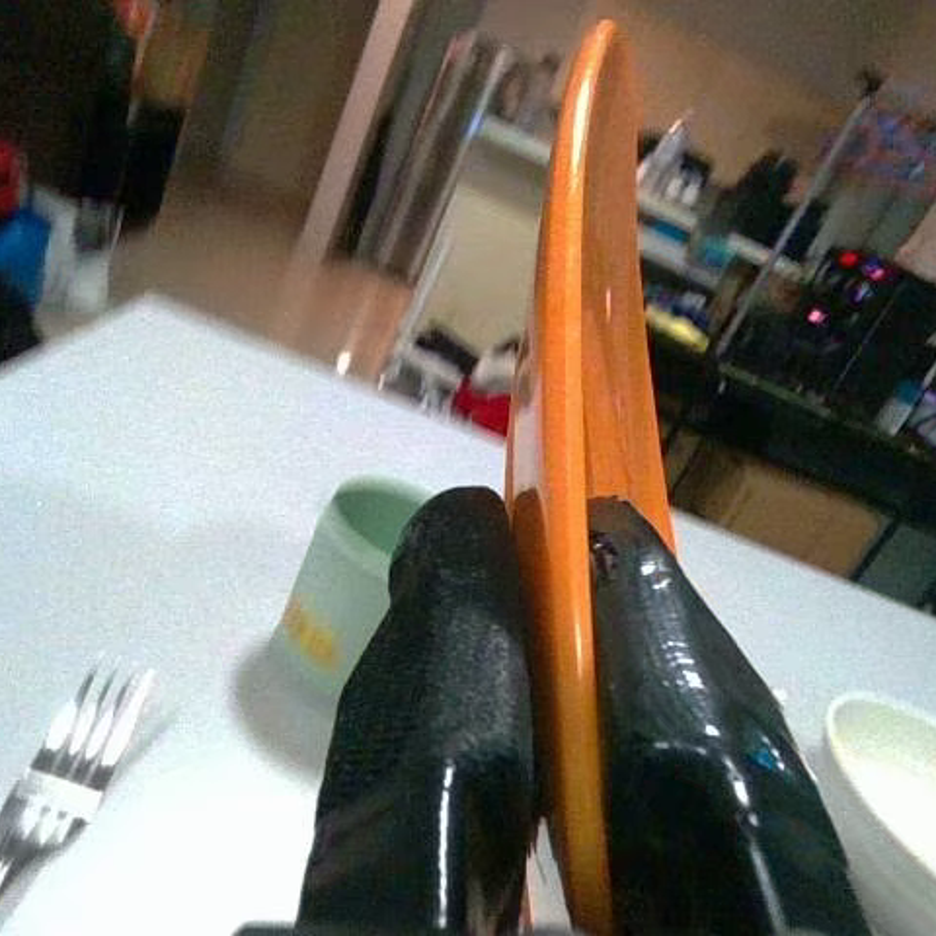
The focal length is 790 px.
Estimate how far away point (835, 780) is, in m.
0.371
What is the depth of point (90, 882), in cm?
24.8
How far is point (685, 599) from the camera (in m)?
0.068
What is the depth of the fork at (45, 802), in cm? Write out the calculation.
True size ≈ 2.8 cm
Edge pixels: (15, 784), (84, 826)
Size in the image = √((84 − 15)² + (826 − 784)²) = 81 px
Distance = focal length × true size / size in the image = 790 × 2.8 / 81 = 27.3 cm
